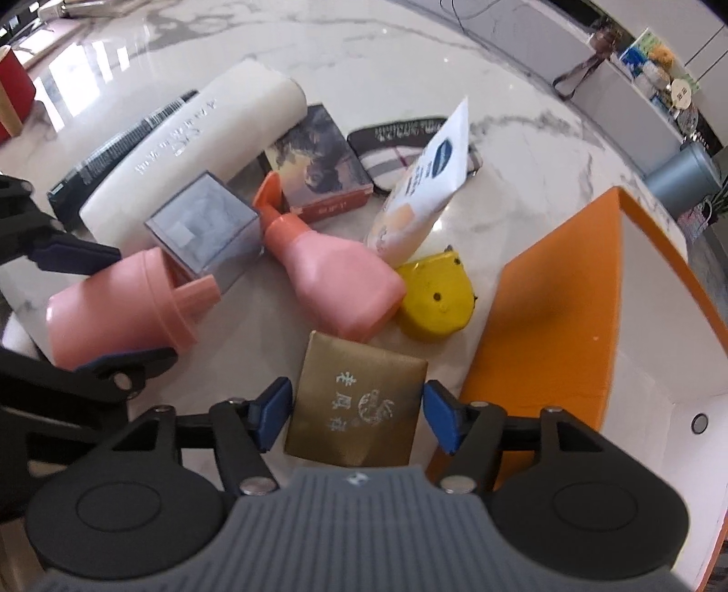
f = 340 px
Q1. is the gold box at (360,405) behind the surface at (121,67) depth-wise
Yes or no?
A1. No.

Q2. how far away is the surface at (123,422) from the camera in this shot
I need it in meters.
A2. 0.090m.

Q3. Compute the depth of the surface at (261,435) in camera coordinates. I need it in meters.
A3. 0.091m.

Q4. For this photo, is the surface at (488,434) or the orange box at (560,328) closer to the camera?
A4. The surface at (488,434).

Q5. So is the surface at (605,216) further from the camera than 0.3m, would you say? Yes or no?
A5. No.

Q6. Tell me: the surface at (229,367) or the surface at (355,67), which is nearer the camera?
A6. The surface at (229,367).

